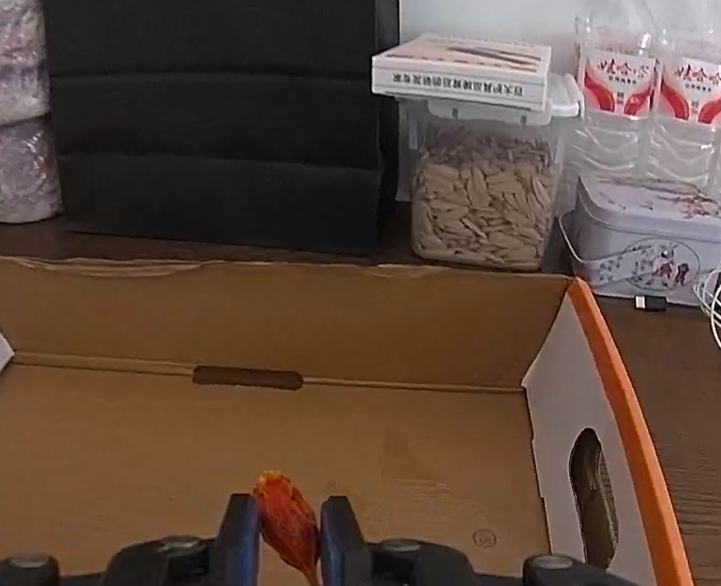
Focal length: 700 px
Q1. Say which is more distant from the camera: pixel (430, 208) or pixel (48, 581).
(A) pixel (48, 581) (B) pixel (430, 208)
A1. B

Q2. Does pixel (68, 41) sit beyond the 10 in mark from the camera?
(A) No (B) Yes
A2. B

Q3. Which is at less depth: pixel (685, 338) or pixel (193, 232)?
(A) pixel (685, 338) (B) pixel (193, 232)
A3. A

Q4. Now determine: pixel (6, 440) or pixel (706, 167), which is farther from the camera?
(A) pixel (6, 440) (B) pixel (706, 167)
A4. B

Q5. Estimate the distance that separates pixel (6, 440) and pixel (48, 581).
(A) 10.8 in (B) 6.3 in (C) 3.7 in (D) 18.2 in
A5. A

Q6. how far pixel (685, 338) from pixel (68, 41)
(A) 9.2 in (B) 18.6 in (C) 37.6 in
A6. B

